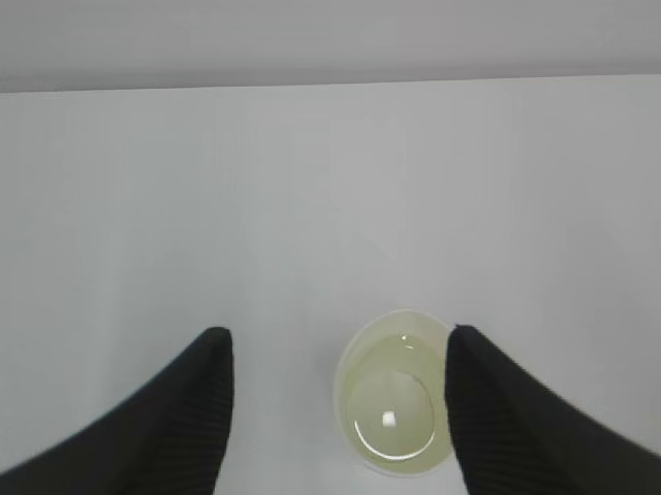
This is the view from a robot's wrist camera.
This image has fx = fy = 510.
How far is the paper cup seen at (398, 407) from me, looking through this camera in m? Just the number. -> 0.313
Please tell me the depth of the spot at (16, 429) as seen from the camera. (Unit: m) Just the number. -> 0.310
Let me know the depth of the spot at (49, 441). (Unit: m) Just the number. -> 0.306
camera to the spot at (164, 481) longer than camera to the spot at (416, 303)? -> No
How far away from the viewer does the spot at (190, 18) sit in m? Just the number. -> 0.427
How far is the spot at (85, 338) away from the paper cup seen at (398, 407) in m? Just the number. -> 0.210
